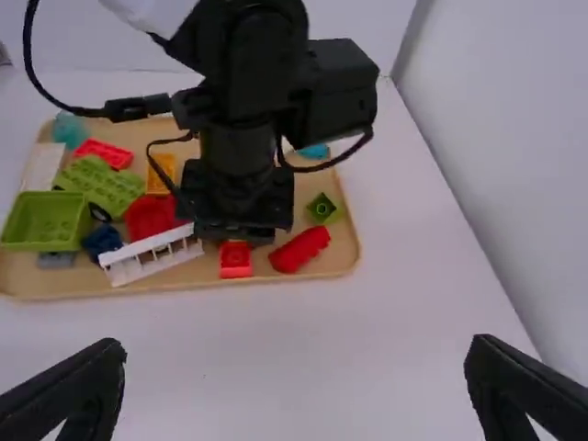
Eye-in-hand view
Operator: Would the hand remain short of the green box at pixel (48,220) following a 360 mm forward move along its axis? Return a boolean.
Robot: False
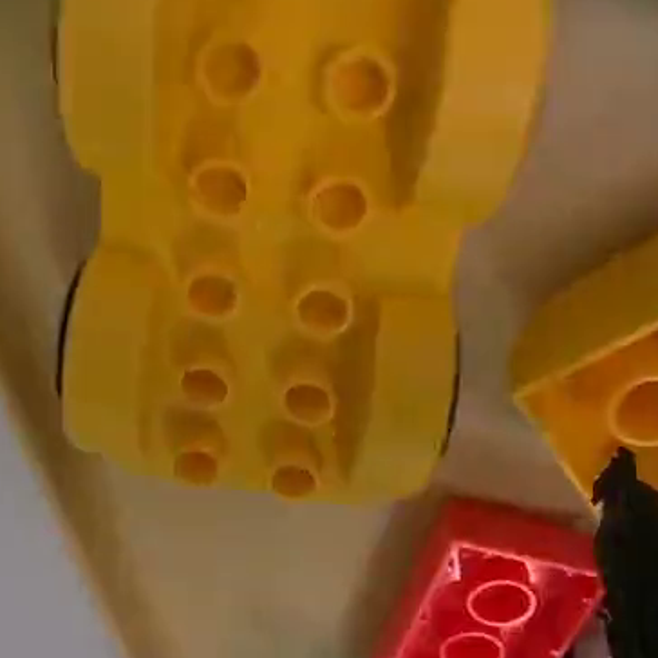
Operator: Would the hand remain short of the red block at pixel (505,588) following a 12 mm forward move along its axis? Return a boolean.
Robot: True
